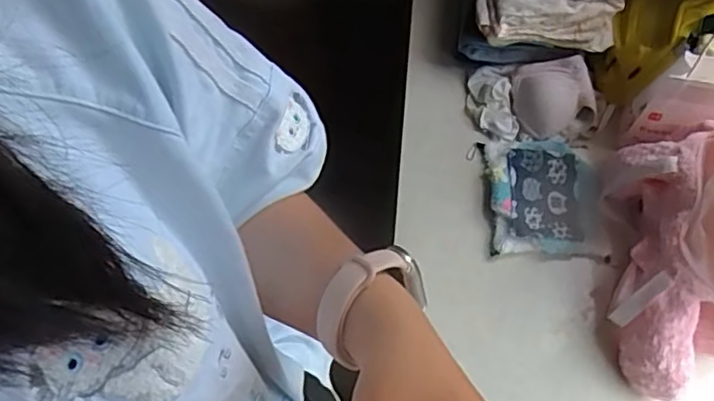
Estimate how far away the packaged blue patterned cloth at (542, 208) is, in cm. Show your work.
Edge pixels: (476, 144), (609, 261)
True span ≈ 31.0 cm
Apparent span = √((609 - 476)² + (261 - 144)²) = 177 px
Focal length ≈ 620 px
Depth = focal length · true span / apparent span = 620 · 31.0 / 177 = 108.6 cm
